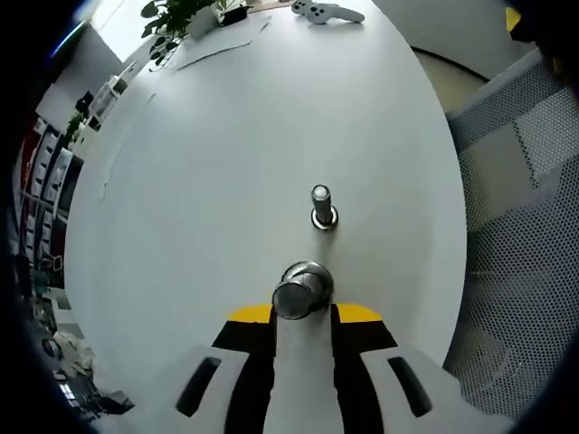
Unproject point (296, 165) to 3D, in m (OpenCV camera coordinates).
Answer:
(-0.005, -0.048, 0.167)

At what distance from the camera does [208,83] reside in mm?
240

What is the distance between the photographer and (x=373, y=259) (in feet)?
0.453

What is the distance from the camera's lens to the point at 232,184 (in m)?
0.174

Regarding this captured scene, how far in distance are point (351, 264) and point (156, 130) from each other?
36.2 centimetres

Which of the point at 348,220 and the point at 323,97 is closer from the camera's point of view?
the point at 348,220

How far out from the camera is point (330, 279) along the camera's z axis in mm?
136

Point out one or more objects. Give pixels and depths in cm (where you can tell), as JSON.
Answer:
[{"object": "shiny grey metal washer", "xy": [302, 288]}, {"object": "upright silver threaded stud", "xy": [321, 206], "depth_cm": 10.2}]

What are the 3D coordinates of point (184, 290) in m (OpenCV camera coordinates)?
(-0.118, 0.072, 0.157)

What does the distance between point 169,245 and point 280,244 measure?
0.129m

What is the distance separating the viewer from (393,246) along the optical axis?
0.451 feet

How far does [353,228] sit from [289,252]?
0.177ft

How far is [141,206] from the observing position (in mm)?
197

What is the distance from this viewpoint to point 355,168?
15.8 cm

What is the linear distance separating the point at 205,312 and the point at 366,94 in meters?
0.286

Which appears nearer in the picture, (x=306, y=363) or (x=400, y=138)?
(x=306, y=363)

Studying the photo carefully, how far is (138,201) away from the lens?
0.201 meters

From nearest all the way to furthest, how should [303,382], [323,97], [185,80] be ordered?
[303,382] → [323,97] → [185,80]
